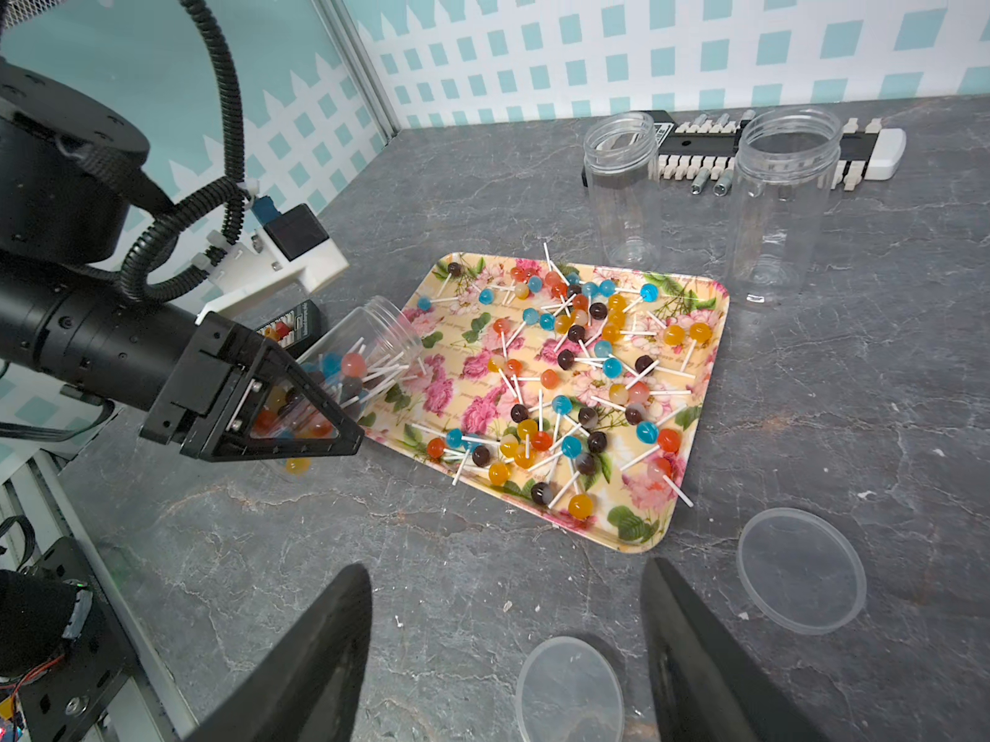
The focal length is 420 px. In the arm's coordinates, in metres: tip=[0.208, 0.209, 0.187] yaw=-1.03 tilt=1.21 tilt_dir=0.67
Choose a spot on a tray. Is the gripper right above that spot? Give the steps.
Tray: at (637, 525)
Spot straight below the gripper: (610, 688)
Gap right in the image ~ 0.029 m
Gap up in the image ~ 0.076 m
Image right, in the arm's axes = (cos(yaw), sin(yaw)) = (cos(-1.03), sin(-1.03)) = (0.515, -0.857)
Image up, in the arm's axes = (-sin(yaw), cos(yaw)) = (0.857, 0.515)
Move = gap right * image right + gap up * image up = 0.029 * (0.515, -0.857) + 0.076 * (0.857, 0.515) = (0.080, 0.014) m
Target = tip + move = (0.208, 0.209) + (0.080, 0.014) = (0.288, 0.223) m
Distance to move = sqrt(0.080**2 + 0.014**2) = 0.081 m
Lined up (within 0.02 m)? 0.081 >= 0.02, so no
